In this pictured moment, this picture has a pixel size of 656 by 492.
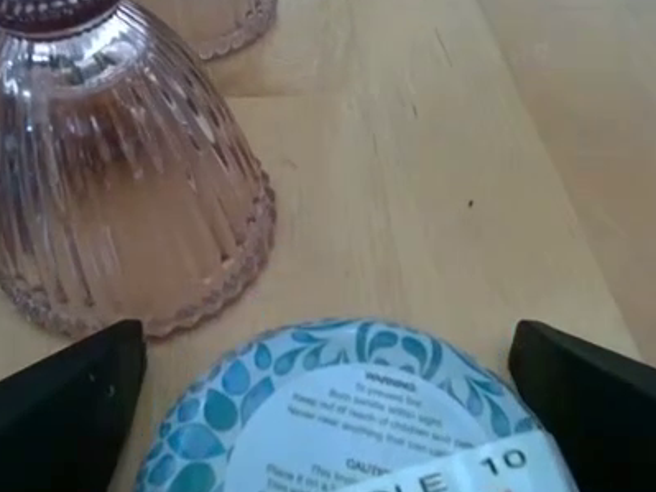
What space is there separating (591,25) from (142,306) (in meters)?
0.17

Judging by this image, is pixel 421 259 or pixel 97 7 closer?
pixel 97 7

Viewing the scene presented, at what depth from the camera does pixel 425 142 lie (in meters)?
0.15

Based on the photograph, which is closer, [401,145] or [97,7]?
[97,7]

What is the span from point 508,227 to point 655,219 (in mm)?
37

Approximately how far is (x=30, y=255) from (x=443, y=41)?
140mm

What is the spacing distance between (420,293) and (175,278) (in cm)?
5.4

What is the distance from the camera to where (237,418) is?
0.08m

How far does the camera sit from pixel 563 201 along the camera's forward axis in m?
0.14

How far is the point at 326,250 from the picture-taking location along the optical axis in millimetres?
127

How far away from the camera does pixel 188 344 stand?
0.363 feet

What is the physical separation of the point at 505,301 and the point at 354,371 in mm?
53

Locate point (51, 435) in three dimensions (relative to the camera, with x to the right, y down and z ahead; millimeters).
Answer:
(-38, 26, 70)

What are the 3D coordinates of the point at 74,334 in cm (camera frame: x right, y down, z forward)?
(-5.3, 1.9, 10.8)

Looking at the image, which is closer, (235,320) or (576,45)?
(235,320)

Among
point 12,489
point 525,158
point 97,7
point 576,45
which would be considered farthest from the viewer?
point 576,45

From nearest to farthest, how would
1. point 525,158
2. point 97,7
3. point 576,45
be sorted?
point 97,7 → point 525,158 → point 576,45

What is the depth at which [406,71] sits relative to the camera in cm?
16.8

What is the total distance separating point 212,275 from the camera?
4.39 inches

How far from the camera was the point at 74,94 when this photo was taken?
85mm

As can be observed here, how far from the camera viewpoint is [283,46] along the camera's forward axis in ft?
0.56

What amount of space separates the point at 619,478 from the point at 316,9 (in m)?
0.16

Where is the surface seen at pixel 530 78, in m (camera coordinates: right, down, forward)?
(0.061, -0.051, 0.169)
